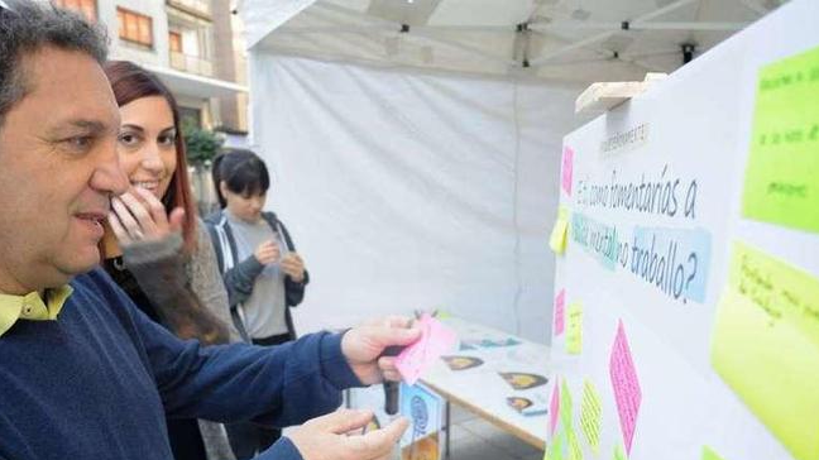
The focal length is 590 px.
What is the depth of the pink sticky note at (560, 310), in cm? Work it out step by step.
Opposite edges: (560, 291), (558, 335)
Actual span ≈ 9.1 cm
Apparent span = √((560 - 558)² + (335 - 291)²) = 44 px
Depth = focal length · actual span / apparent span = 590 · 9.1 / 44 = 122.0 cm
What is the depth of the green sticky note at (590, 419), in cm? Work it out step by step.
Opposite edges: (592, 384), (589, 446)
Actual span ≈ 9.5 cm
Apparent span = √((592 - 589)² + (446 - 384)²) = 62 px
Depth = focal length · actual span / apparent span = 590 · 9.5 / 62 = 90.4 cm
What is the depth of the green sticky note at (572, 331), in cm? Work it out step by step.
Opposite edges: (573, 302), (572, 355)
Actual span ≈ 9.2 cm
Apparent span = √((573 - 572)² + (355 - 302)²) = 53 px
Depth = focal length · actual span / apparent span = 590 · 9.2 / 53 = 102.4 cm
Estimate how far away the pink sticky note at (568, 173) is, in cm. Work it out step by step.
Opposite edges: (569, 146), (567, 194)
Actual span ≈ 9.5 cm
Apparent span = √((569 - 567)² + (194 - 146)²) = 48 px
Depth = focal length · actual span / apparent span = 590 · 9.5 / 48 = 116.8 cm
